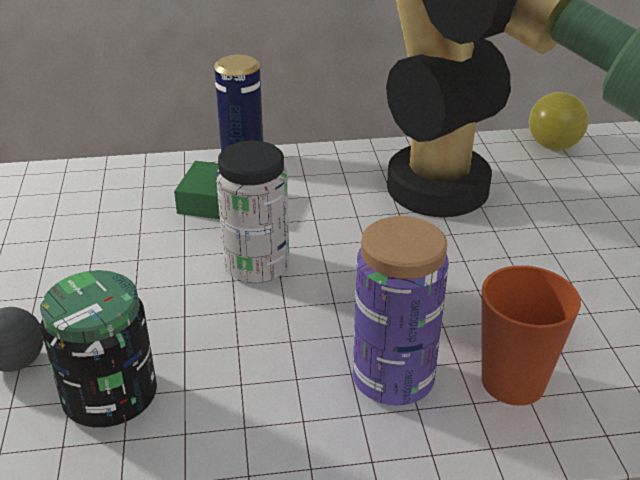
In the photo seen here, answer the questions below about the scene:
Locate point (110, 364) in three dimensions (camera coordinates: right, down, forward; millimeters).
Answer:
(-161, 95, 611)

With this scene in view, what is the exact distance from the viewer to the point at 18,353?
677mm

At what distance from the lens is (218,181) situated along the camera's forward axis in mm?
752

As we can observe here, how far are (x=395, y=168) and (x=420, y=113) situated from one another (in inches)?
3.69

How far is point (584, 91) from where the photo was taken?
1.431m

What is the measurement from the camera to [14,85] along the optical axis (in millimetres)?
1279

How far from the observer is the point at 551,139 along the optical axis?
3.260ft

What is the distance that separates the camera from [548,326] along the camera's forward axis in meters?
0.608

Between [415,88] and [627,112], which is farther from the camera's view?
[415,88]

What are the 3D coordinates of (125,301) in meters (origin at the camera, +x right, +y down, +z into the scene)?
(-0.150, 0.047, 0.615)

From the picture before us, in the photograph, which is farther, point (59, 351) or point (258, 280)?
point (258, 280)

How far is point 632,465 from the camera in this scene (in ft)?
2.048

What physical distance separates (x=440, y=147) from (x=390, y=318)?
319 millimetres

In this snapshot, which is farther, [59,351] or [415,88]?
[415,88]

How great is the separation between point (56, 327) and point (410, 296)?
0.265 m

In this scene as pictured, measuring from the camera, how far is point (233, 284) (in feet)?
2.642

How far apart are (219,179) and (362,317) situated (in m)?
0.212

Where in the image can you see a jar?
(98, 348)
